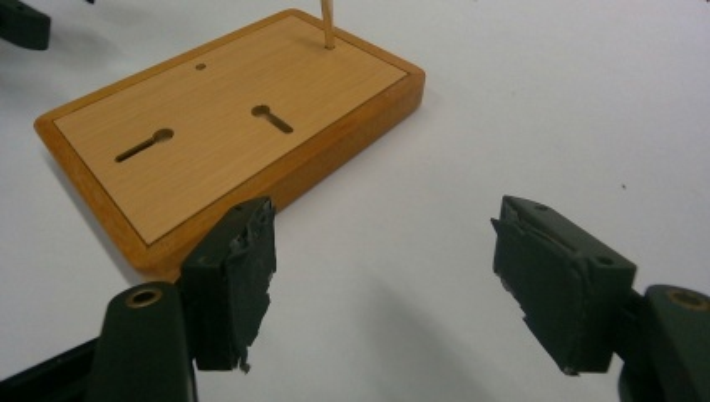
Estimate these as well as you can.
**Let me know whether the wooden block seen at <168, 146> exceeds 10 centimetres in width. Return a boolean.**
True

